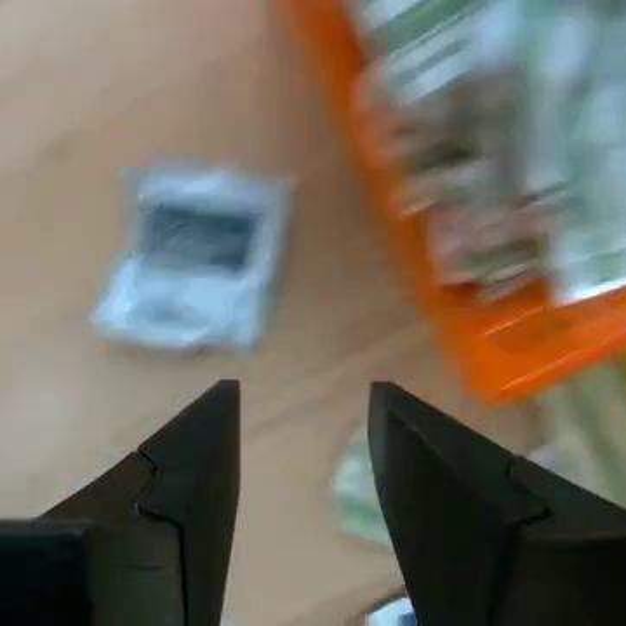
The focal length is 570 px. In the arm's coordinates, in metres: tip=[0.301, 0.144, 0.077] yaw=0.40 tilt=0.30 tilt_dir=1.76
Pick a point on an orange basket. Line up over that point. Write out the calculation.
Orange basket: pixel (527, 298)
Going straight down, the gripper lands at: (270, 364)
Offset right in the image ≈ 0.065 m
Offset up in the image ≈ 0.023 m
Image right, in the arm's axes = (cos(yaw), sin(yaw)) = (cos(0.40), sin(0.40)) = (0.921, 0.389)
Image up, in the arm's axes = (-sin(yaw), cos(yaw)) = (-0.389, 0.921)
Move = offset right · image right + offset up · image up = 0.065 · (0.921, 0.389) + 0.023 · (-0.389, 0.921) = (0.051, 0.046) m
Goal = tip + move = (0.301, 0.144) + (0.051, 0.046) = (0.352, 0.190) m
Length of the move = √(0.051² + 0.046²) = 0.069 m
Lined up already (within 0.02 m)? 0.069 ≥ 0.02, so no
